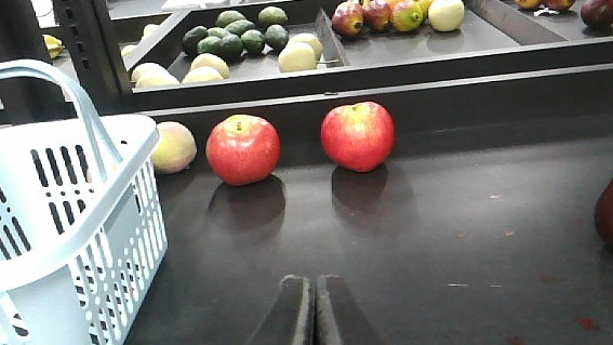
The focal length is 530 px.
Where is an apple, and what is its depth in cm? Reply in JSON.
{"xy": [243, 145], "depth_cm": 68.4}
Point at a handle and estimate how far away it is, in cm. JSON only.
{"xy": [20, 67], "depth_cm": 39.2}
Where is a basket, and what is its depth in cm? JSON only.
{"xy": [68, 242], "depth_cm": 35.7}
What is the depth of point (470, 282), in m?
0.503
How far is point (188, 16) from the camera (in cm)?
150.7
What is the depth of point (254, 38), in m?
1.299
